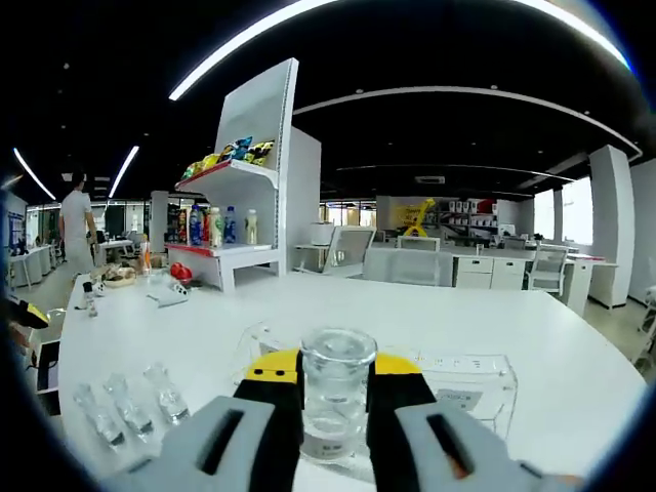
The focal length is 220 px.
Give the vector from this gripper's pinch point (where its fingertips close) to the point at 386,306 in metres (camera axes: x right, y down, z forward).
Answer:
(0.155, 0.144, 0.561)

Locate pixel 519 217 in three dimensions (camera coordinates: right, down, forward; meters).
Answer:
(5.170, -0.830, 4.497)

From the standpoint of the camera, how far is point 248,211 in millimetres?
1019

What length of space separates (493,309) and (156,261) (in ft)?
5.908

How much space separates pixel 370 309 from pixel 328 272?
0.807 m

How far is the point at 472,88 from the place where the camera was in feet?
5.456

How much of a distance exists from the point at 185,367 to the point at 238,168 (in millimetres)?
778

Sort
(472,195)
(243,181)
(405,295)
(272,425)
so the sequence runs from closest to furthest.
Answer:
(272,425)
(405,295)
(243,181)
(472,195)

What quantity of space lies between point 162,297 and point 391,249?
1053 mm

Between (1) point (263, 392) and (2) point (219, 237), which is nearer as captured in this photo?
(1) point (263, 392)

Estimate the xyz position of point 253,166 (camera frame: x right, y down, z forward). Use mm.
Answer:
(-375, -362, 877)

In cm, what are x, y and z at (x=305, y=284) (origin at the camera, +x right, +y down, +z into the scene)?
(-13.9, 16.8, 95.5)

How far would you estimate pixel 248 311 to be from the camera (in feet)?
2.028

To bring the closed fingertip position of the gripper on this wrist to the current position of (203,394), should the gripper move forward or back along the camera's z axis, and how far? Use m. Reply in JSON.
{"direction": "forward", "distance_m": 0.114}

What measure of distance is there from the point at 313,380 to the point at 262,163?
3.687 ft

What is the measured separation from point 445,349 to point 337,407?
42.6 centimetres

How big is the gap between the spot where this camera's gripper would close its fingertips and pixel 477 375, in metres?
0.352

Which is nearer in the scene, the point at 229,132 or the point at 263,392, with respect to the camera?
the point at 263,392

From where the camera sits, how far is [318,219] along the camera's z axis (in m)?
3.695

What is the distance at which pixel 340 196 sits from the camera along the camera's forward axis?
551.4cm

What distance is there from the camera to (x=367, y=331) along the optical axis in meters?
0.520

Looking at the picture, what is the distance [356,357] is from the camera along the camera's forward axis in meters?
0.088

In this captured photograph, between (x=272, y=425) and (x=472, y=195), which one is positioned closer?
(x=272, y=425)

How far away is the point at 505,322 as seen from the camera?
1.554 feet

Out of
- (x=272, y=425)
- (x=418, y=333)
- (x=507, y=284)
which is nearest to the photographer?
(x=272, y=425)

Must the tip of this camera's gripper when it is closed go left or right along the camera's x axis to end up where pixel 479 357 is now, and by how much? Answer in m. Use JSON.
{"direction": "right", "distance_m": 0.294}

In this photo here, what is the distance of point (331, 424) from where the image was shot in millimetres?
86
